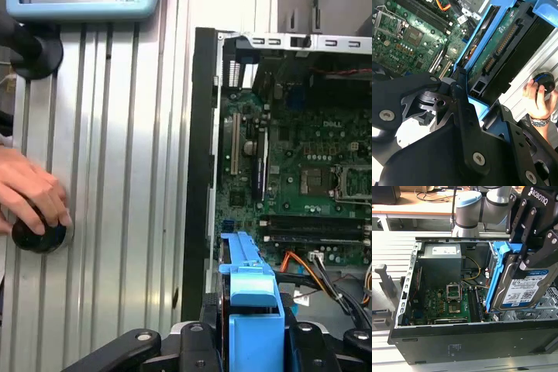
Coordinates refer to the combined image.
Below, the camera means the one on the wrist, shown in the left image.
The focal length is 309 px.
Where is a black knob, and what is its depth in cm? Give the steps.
Pixel: (37, 236)
Opposite edges: (16, 220), (58, 247)
Span in pixels = sqrt((58 - 16)^2 + (247 - 220)^2) = 50 px
Physical span ≈ 6.3 cm
Distance from the camera = focal length * physical span / span in pixels = 309 * 6.3 / 50 = 38.9 cm
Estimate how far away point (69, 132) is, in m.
0.46
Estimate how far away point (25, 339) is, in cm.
45.0
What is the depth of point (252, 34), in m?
0.29
